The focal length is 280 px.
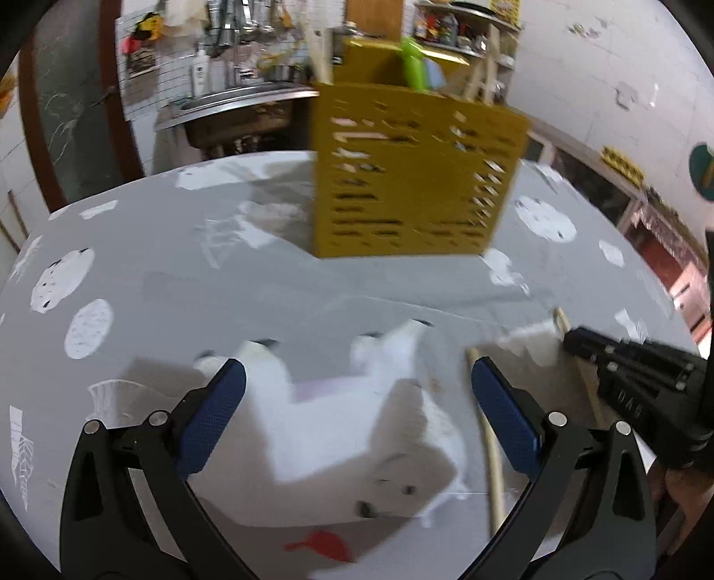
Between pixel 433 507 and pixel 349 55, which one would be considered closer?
pixel 433 507

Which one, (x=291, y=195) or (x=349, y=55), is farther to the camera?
(x=291, y=195)

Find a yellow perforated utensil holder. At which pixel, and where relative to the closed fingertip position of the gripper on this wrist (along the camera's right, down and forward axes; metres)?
[415,174], offset (0.039, -0.108, 0.039)

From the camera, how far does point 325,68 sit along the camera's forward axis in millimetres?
160

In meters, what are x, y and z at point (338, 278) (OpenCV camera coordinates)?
(-0.013, -0.004, 0.198)

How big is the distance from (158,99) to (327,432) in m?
1.515

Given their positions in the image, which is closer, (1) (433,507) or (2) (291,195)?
(1) (433,507)

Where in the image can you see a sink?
(234, 103)

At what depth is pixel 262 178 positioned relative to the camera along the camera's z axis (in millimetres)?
291

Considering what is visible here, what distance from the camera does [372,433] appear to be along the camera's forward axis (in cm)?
12.8

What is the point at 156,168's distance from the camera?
1067 millimetres

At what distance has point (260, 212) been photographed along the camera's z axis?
0.245 metres

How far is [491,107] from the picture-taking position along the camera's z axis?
136 mm

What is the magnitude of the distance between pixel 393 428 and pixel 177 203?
30.3 centimetres

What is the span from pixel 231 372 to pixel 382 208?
14.3 cm

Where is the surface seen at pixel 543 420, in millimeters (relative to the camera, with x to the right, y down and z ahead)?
(58, 42, 63)

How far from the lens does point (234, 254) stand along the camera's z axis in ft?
0.673

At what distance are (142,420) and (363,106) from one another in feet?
0.738

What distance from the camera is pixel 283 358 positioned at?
0.504 feet
